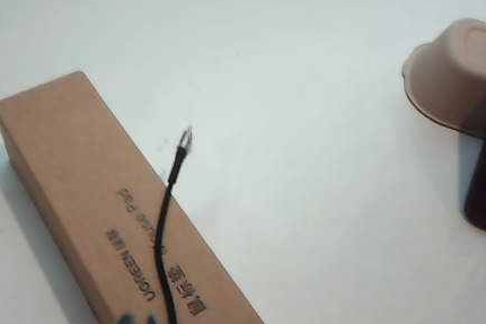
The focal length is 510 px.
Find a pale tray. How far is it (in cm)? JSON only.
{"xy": [456, 72], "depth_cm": 44.5}
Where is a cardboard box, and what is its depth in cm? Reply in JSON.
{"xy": [140, 252], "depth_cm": 28.6}
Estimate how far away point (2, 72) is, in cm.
44.8
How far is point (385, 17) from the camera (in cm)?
55.0
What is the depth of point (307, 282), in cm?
35.5
